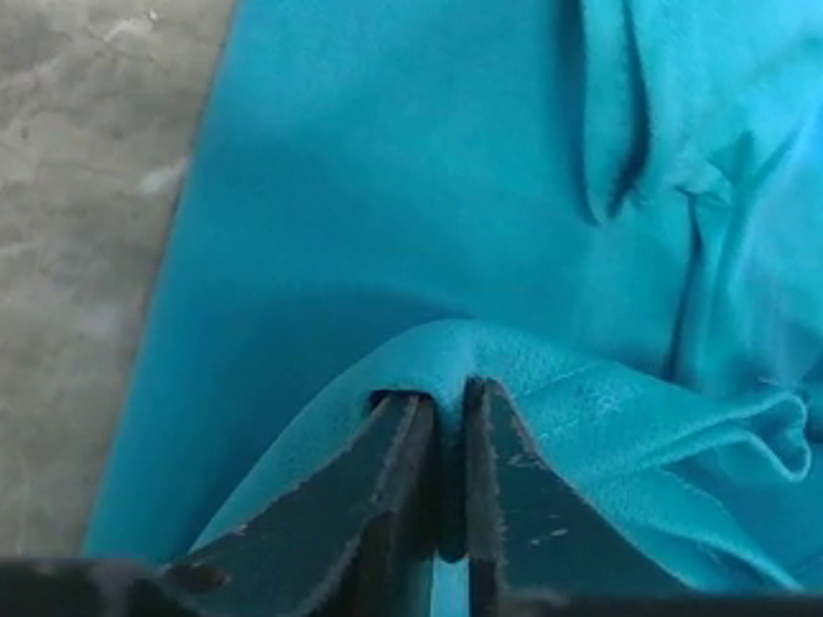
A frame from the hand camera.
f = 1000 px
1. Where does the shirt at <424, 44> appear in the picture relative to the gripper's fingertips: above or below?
above
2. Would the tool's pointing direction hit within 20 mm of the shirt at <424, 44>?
yes
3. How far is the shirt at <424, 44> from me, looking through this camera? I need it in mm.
197 mm
